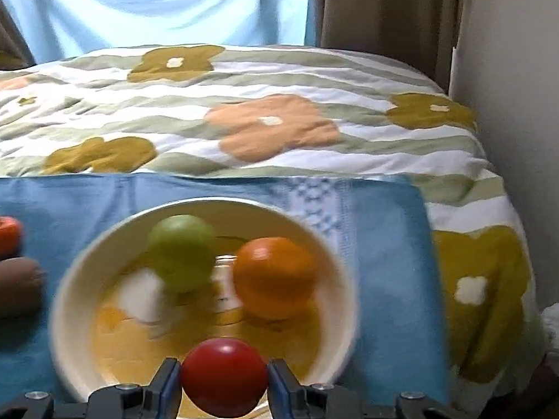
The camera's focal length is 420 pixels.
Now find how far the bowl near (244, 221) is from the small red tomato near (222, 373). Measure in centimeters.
The distance from the small red tomato near (222, 373) to the bowl near (244, 221) is 21.6 cm.

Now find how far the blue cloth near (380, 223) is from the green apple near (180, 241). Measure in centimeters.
The distance from the green apple near (180, 241) to the blue cloth near (380, 223) is 18.0 cm.

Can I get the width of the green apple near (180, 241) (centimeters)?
Measured across, the green apple near (180, 241) comes to 4.8 cm.

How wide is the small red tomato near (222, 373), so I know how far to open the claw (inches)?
The span of the small red tomato near (222, 373) from edge to edge is 1.1 in.

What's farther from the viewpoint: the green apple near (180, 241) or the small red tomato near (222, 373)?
Between the green apple near (180, 241) and the small red tomato near (222, 373), the object deeper in the scene is the green apple.

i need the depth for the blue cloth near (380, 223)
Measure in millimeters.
Measured from the camera, the blue cloth near (380, 223) is 343 mm away.

